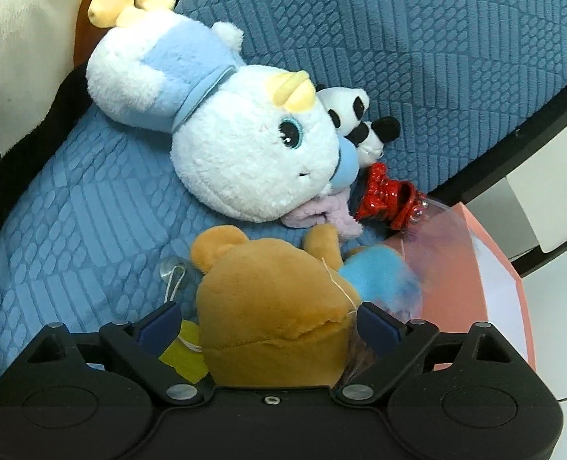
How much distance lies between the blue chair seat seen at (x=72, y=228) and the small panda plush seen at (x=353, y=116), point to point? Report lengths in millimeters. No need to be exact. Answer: 273
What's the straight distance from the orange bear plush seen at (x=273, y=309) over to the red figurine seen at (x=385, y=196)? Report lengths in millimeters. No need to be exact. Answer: 229
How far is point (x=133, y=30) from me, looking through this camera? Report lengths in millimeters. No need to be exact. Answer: 169
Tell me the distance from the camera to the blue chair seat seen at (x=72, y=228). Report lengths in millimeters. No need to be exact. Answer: 186
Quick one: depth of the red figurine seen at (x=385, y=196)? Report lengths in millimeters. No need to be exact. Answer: 336
